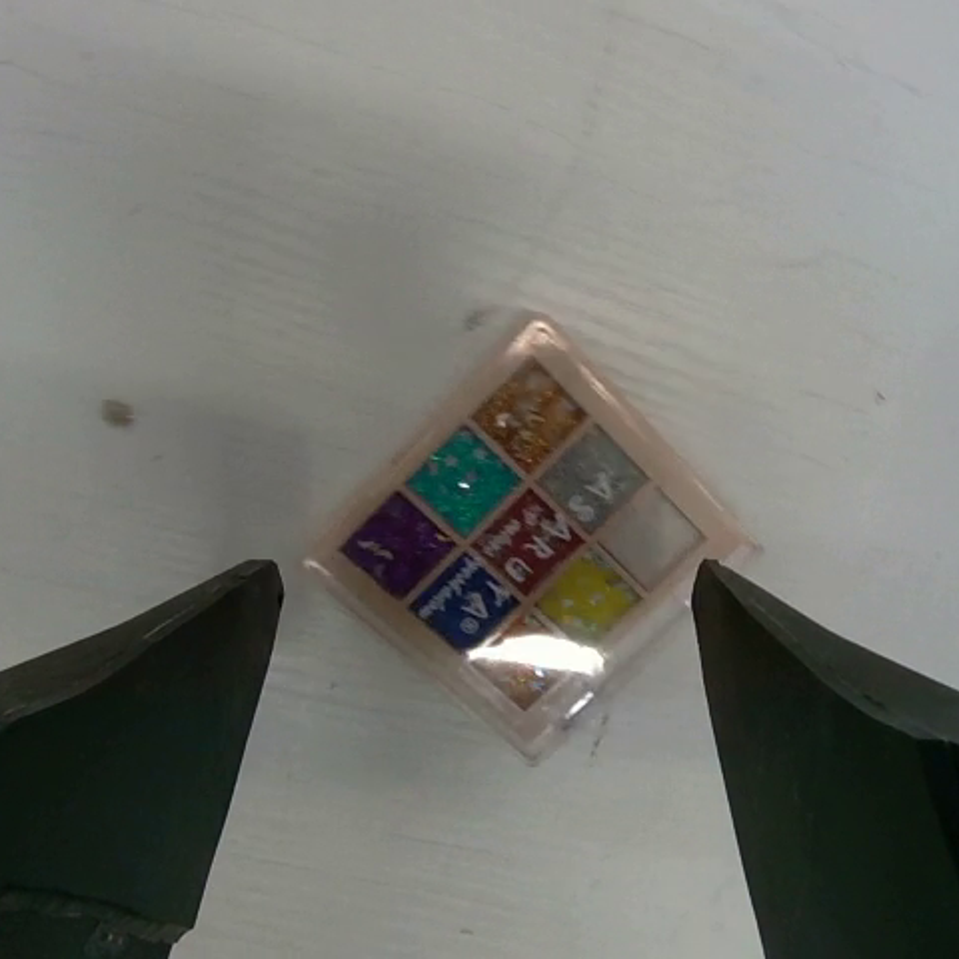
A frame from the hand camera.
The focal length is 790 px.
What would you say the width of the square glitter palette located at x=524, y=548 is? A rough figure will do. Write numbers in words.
Seven centimetres
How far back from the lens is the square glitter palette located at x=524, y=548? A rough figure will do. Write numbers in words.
Seventeen centimetres
